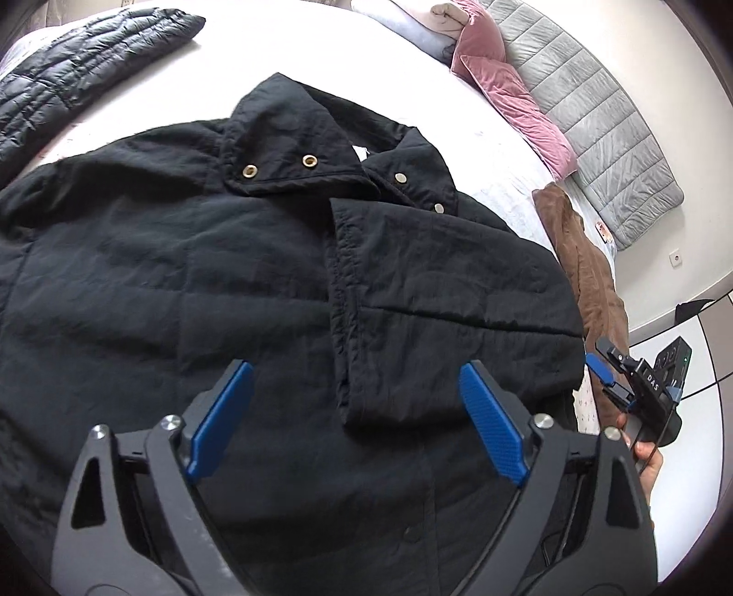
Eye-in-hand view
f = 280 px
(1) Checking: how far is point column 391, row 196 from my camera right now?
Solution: Point column 391, row 196 sits about 22.5 centimeters away.
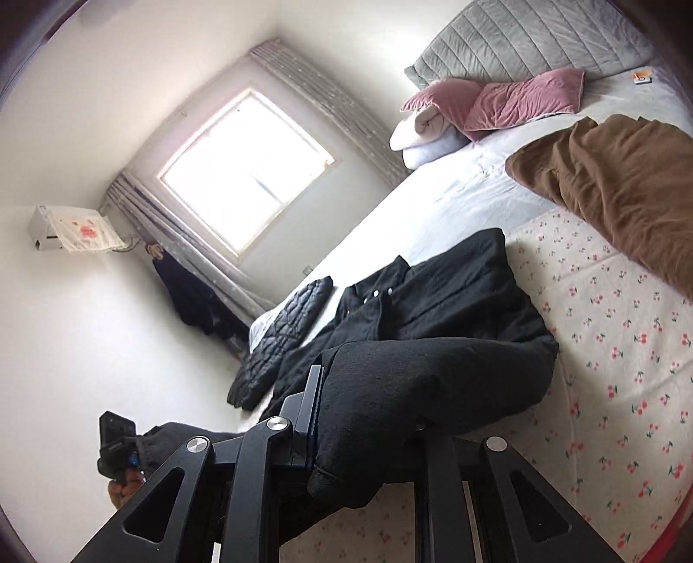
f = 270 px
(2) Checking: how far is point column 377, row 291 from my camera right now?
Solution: Point column 377, row 291 sits about 58.3 centimeters away.
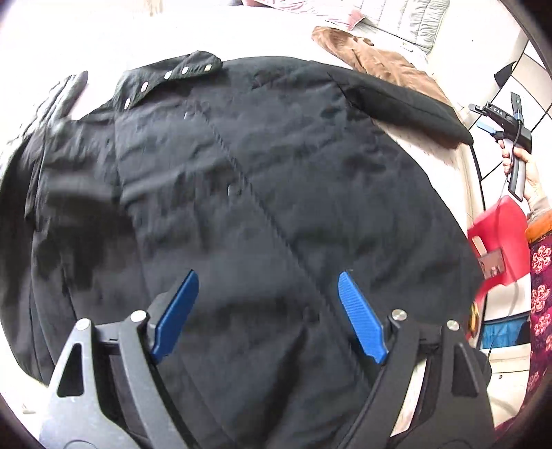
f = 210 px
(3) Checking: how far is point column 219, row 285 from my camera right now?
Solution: Point column 219, row 285 sits about 18.0 centimeters away.
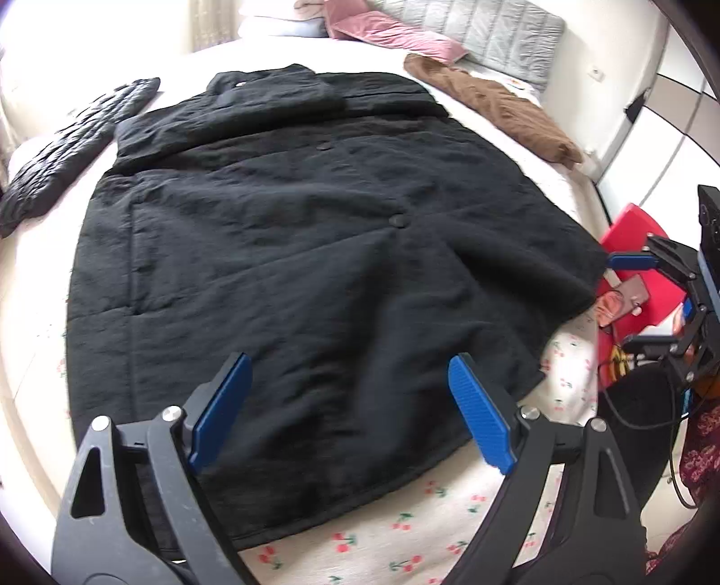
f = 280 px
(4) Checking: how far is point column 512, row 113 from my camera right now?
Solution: Point column 512, row 113 sits about 51.1 centimeters away.
